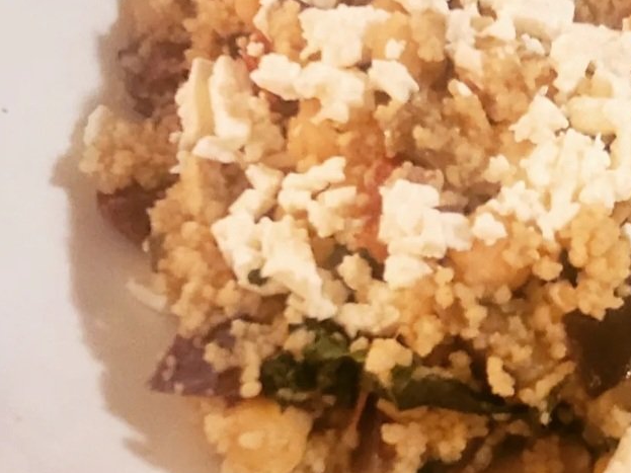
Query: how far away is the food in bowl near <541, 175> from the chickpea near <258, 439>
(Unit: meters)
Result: 0.064 meters.
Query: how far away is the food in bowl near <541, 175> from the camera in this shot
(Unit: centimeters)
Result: 30.2 centimeters.
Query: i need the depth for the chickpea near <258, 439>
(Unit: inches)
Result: 11.6 inches.
